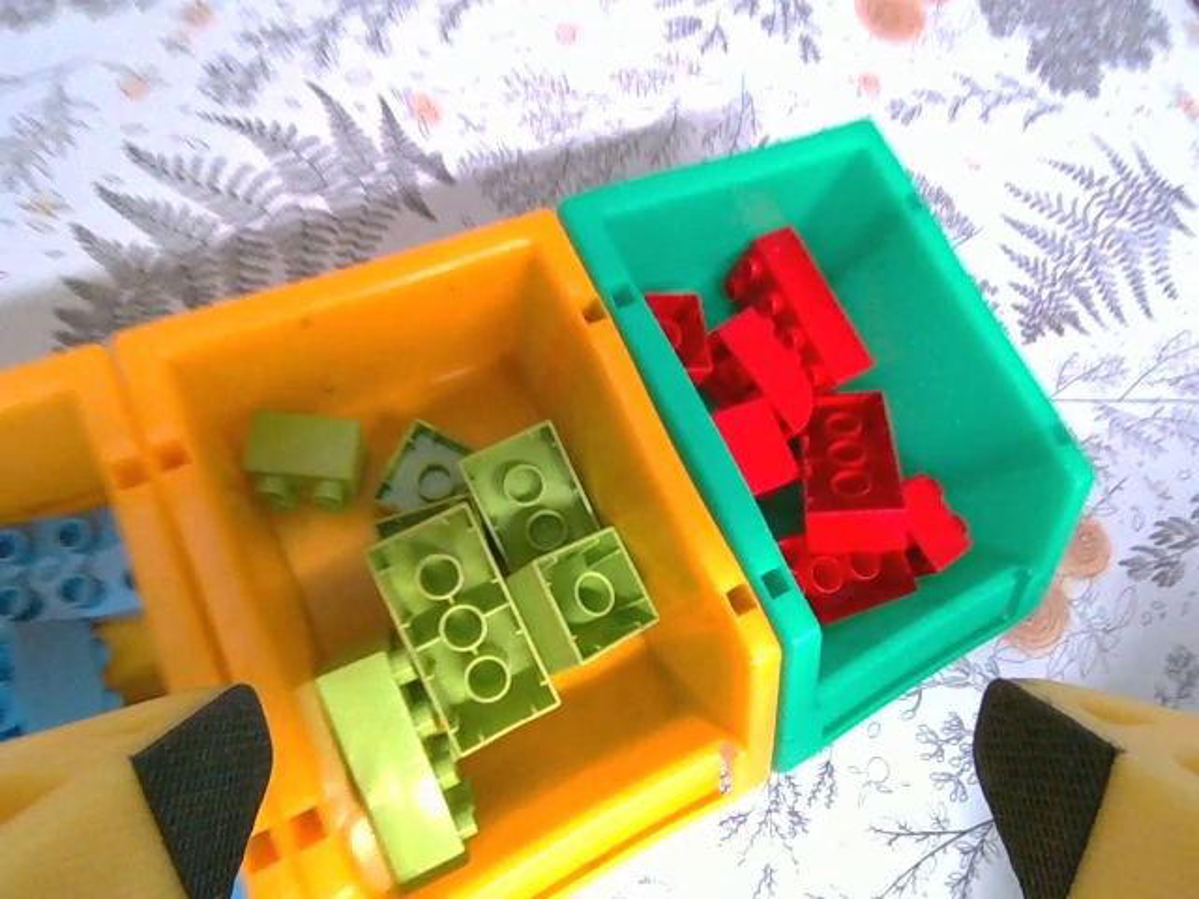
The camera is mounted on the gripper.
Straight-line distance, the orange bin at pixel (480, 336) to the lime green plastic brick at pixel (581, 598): 92 mm.
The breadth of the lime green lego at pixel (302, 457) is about 34 mm.
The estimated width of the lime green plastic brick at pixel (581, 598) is 36 mm.
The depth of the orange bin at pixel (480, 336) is 241 mm.
